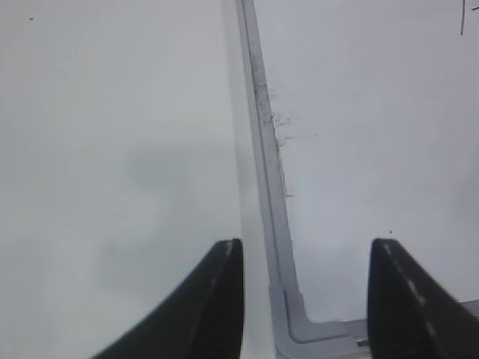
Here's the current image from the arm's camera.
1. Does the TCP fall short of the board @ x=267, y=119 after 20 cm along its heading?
yep
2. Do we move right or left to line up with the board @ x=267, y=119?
Left, no doubt.
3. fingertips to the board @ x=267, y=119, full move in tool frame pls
Move the gripper 2.9 cm to the left, 5.6 cm down and 30.0 cm forward.
